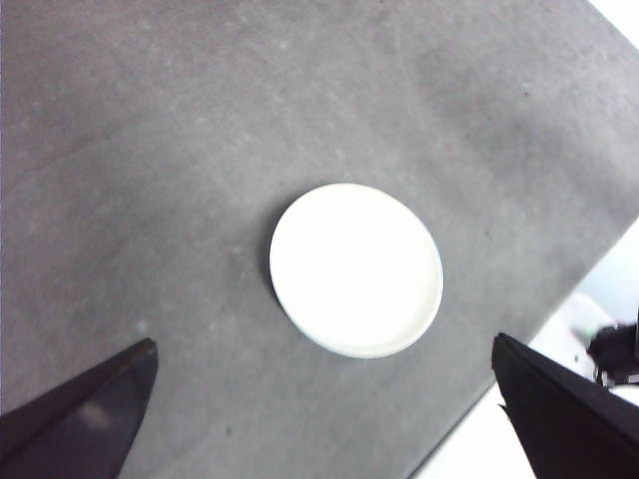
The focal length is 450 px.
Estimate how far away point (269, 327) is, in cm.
48.9
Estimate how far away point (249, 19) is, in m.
0.634
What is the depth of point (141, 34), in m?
0.586
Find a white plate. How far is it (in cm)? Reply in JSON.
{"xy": [357, 276], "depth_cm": 52.4}
